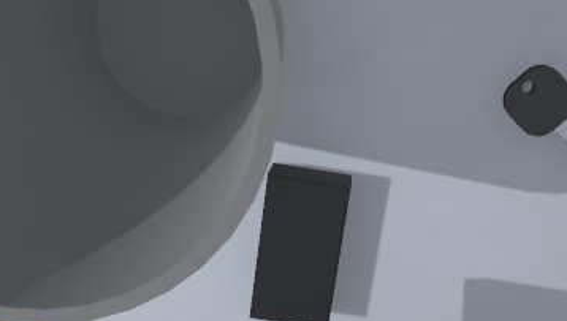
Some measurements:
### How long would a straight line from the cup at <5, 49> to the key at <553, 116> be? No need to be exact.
About 16 cm apart.

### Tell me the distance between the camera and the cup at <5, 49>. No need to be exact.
18 cm from the camera.

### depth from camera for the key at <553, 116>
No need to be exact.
21 cm or so.

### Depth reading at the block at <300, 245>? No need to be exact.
I'd say 22 cm.

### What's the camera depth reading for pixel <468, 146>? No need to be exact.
Around 22 cm.

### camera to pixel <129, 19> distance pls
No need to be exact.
The camera is 22 cm from pixel <129, 19>.

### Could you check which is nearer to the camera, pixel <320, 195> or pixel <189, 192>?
Pixel <189, 192> is nearer the lens.

